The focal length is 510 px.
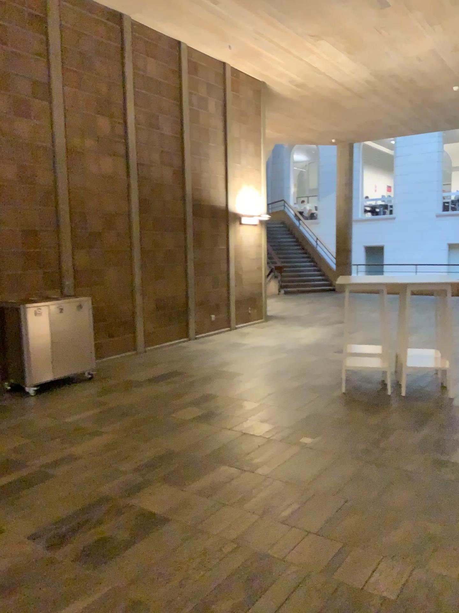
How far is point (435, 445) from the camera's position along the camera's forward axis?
3908mm

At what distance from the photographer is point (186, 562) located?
255 centimetres

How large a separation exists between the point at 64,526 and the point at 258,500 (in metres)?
1.14

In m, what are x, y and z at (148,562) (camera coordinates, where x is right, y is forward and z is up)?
(-0.41, 2.55, -1.29)

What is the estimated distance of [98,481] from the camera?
3.44 metres

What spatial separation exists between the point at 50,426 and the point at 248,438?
5.79 feet

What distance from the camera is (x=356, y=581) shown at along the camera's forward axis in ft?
7.80

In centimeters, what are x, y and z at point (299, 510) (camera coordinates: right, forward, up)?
(40, 302, -121)

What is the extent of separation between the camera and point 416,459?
366 cm

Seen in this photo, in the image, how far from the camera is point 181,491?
3291 millimetres

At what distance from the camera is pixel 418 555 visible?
2.56m

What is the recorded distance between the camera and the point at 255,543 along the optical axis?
8.85 feet

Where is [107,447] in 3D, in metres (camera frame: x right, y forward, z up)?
(-0.96, 4.01, -1.12)

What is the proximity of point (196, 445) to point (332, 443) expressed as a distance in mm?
1068

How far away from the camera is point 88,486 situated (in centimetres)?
338
